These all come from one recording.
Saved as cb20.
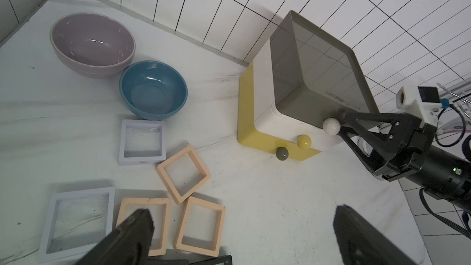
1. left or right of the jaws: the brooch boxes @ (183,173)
left
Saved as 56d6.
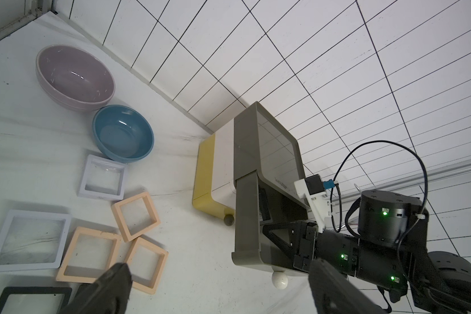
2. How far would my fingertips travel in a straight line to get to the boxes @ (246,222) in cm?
approx. 23.8 cm
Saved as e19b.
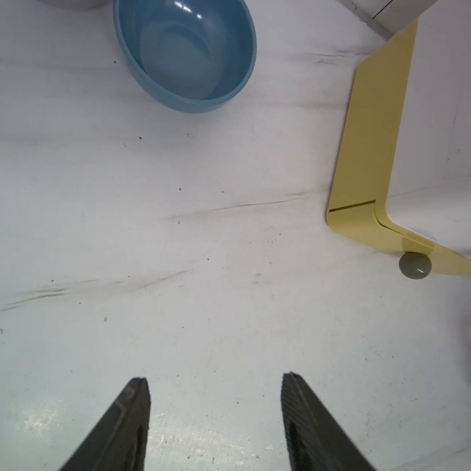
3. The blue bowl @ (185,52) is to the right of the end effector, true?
no
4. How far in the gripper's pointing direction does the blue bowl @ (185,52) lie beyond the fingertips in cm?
approx. 22.1 cm
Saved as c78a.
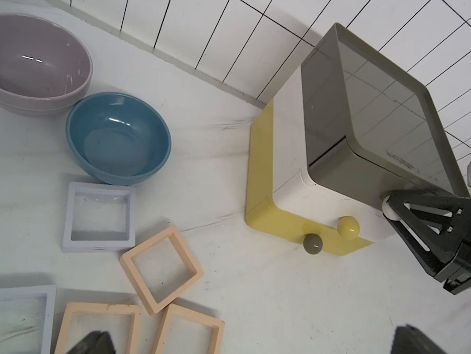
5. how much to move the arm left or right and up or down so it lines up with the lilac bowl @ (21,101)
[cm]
left 22.5 cm, up 1.1 cm
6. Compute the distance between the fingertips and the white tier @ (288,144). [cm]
approx. 31.9 cm
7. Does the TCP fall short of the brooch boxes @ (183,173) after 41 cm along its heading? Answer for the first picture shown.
no
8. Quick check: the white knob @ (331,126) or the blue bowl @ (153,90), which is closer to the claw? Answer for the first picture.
the white knob
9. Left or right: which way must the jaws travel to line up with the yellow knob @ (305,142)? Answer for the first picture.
right
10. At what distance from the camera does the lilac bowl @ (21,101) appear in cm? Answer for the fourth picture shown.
approx. 30.3 cm
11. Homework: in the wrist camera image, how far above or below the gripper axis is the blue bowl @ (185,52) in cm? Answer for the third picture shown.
up 11.9 cm
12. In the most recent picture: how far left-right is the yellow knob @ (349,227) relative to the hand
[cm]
right 13.7 cm
